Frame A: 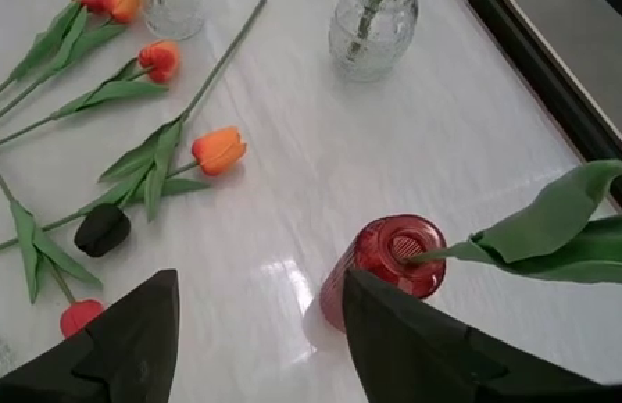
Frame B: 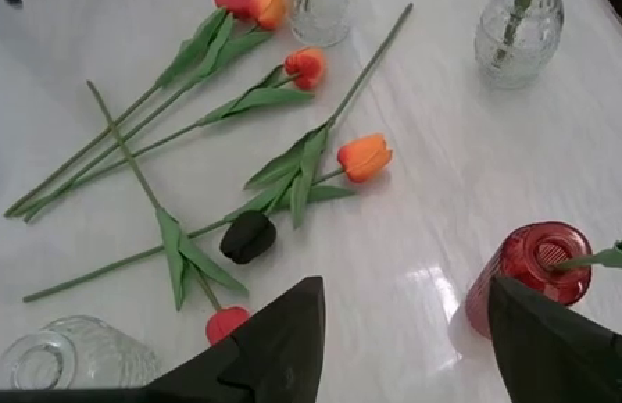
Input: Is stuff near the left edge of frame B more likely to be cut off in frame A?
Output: Yes
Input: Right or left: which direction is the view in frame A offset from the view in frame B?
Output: Right
